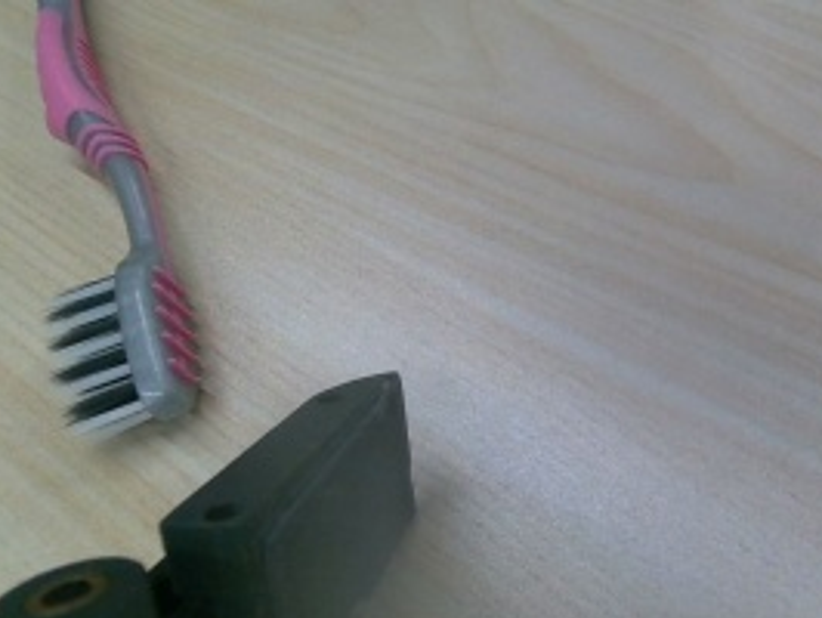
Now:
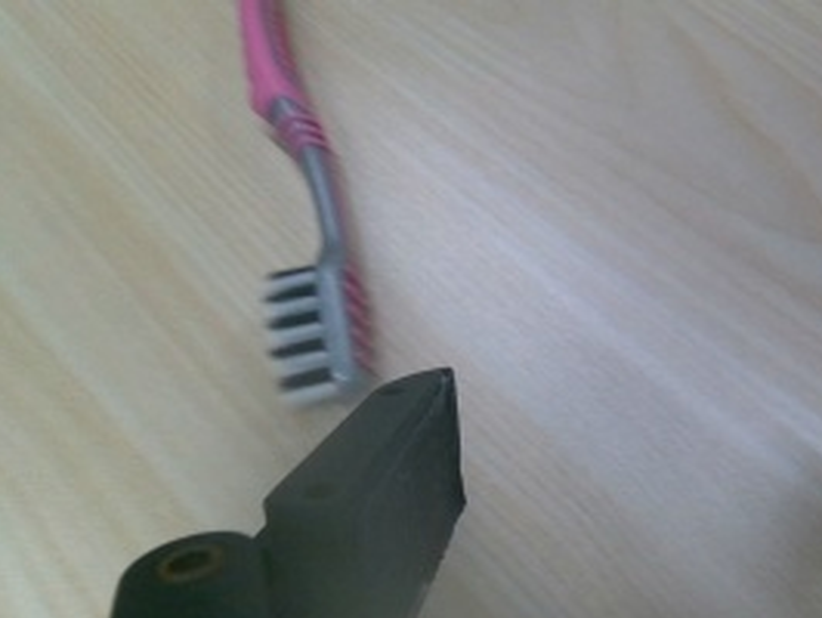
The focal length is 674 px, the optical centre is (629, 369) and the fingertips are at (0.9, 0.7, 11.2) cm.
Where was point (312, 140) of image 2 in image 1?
[120, 149]
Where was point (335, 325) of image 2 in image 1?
[140, 330]
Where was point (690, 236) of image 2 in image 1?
[572, 194]
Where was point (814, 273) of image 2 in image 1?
[716, 210]
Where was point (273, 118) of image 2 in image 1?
[74, 138]
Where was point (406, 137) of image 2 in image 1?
[242, 147]
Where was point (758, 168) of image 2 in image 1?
[637, 122]
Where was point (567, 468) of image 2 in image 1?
[464, 464]
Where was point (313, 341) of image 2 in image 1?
[112, 354]
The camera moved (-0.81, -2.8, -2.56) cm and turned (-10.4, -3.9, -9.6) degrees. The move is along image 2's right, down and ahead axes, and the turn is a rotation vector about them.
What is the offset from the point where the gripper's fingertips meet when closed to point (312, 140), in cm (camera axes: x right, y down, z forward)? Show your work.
Match in image 1: (120, 149)
Lens distortion: small
Corrected for the turn = (120, 149) rotated by (10.4, 3.9, 9.6) degrees = (202, -66)
Disparity in y = -66 - 140 = -206 px
Pixels from centre = -66 - 369 = -435 px
Depth = (focal length * move down - pixels from centre * move ahead) / disparity = (674 * (-2.8) - (-435) * (-2.56)) / (-206) = (-1887.2 - 1113.6) / (-206) = -3000.8 / (-206) = 14.6 cm
Right of the camera = (x - centre x) * depth / focal length = (312 - 629) * 14.6 / 674 = -6.9 cm
Down from the camera = (y - centre y) * depth / focal length = (140 - 369) * 14.6 / 674 = -5.0 cm
Offset = (right, down, depth) - fingertips = (-6.9, -5.0, 14.6) - (0.9, 0.7, 11.2) = (-7.8, -5.7, 3.4) cm
Is that point where the fingertips would close? no
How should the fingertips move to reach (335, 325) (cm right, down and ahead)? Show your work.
Match in image 1: (140, 330)
Lens distortion: small
Corrected for the turn = (140, 330) rotated by (10.4, 3.9, 9.6) degrees = (213, 132)
Disparity in y = 132 - 325 = -193 px
Pixels from centre = 132 - 369 = -237 px
Depth = (focal length * move down - pixels from centre * move ahead) / disparity = (674 * (-2.8) - (-237) * (-2.56)) / (-193) = (-1887.2 - 606.72) / (-193) = -2493.92 / (-193) = 12.9 cm
Right of the camera = (x - centre x) * depth / focal length = (335 - 629) * 12.9 / 674 = -5.6 cm
Down from the camera = (y - centre y) * depth / focal length = (325 - 369) * 12.9 / 674 = -0.8 cm
Offset = (right, down, depth) - fingertips = (-5.6, -0.8, 12.9) - (0.9, 0.7, 11.2) = (-6.5, -1.5, 1.7) cm
Is that point where the fingertips would close? no
